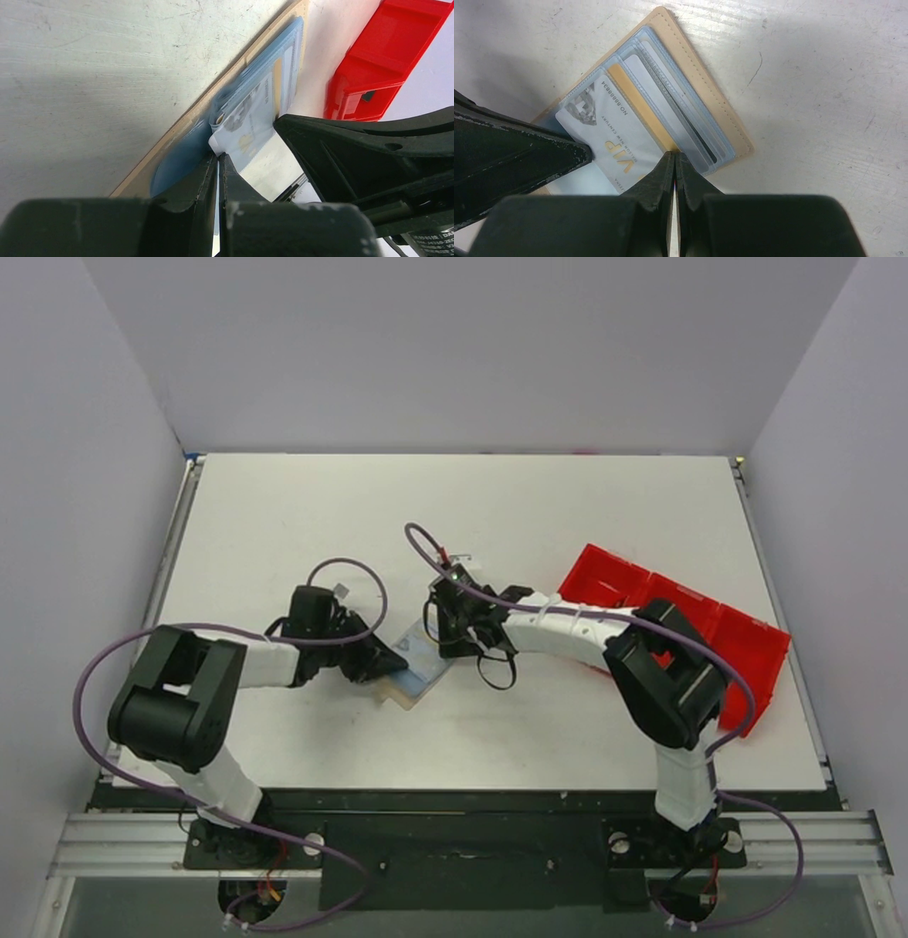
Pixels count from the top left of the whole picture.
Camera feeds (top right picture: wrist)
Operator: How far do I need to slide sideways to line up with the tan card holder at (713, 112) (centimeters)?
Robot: right: 2.4
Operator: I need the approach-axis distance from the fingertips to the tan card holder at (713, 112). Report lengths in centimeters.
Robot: 1.9
